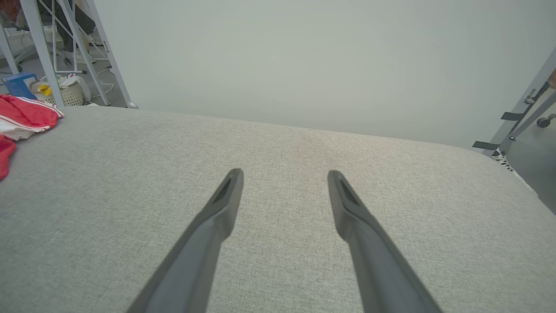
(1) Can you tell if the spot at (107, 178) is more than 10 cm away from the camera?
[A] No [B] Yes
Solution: B
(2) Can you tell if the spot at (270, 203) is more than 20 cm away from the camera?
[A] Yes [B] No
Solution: A
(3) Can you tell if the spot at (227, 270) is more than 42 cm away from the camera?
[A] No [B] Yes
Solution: A
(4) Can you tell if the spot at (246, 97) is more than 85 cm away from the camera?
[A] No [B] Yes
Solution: A
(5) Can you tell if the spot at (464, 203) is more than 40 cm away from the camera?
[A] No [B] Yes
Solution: A
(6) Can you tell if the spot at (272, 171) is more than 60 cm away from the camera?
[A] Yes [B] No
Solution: B
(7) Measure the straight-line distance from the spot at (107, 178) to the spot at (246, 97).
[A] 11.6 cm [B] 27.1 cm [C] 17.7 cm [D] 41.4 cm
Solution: D
